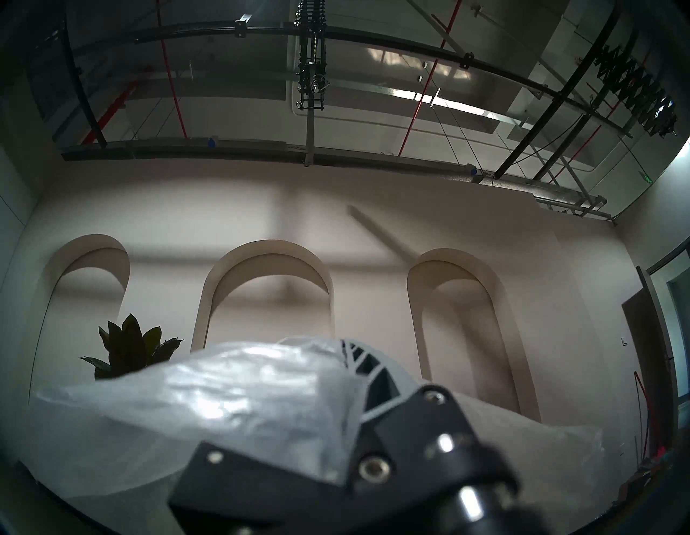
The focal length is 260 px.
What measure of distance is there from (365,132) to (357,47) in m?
1.186

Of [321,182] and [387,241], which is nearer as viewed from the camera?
[387,241]

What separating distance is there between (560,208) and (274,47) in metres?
4.128

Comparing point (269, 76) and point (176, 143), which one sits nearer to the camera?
point (176, 143)

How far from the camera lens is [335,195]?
2.053 m

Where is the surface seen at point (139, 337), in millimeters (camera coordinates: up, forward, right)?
(-314, 1054, -896)

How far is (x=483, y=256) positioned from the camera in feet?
6.514

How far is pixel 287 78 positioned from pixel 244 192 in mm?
2287

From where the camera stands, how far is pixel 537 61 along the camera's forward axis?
2.922 metres

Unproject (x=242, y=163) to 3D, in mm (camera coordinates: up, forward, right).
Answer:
(845, 2086, -813)

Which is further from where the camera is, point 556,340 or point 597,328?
point 597,328

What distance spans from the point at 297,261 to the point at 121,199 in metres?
1.426

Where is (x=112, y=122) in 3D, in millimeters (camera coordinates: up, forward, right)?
(2063, 3051, -3263)

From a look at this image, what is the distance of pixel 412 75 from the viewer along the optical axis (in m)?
3.661

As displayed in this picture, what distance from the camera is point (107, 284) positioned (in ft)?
5.227

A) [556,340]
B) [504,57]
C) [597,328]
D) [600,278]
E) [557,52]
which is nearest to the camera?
[556,340]

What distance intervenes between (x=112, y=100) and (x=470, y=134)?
5.496 m

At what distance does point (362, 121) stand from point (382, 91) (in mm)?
506

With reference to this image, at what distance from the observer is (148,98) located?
10.373 ft

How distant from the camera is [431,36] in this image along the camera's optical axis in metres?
3.174

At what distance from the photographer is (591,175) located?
4.562 metres

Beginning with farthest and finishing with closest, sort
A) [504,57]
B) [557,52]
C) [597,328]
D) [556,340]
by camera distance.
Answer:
[504,57], [557,52], [597,328], [556,340]

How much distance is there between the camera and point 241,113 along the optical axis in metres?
3.499
